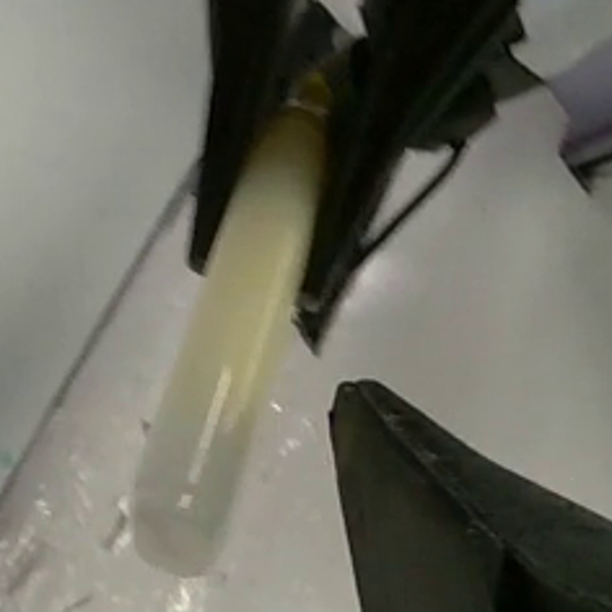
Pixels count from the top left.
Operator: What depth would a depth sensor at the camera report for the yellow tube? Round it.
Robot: 0.15 metres
